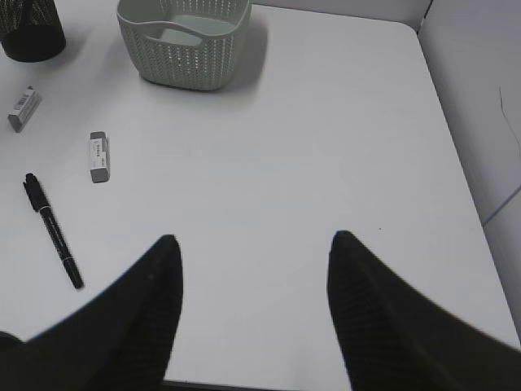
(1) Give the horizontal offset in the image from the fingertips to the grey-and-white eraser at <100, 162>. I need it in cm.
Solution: I'd say 15.6 centimeters to the left.
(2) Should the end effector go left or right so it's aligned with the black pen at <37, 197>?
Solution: The answer is left.
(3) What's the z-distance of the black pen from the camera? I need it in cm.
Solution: I'd say 38.0 centimeters.
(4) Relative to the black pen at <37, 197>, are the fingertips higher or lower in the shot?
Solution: In the shot, the fingertips appear lower than the black pen at <37, 197>.
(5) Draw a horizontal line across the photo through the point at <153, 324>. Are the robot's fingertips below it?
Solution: No.
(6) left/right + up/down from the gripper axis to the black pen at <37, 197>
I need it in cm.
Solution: Move 20.5 centimeters to the left and 9.9 centimeters down.
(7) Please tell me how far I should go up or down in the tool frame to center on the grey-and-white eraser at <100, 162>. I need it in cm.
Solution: You'd move 7.9 centimeters down.
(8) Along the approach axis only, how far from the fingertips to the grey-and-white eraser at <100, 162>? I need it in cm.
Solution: It's 28.5 centimeters.
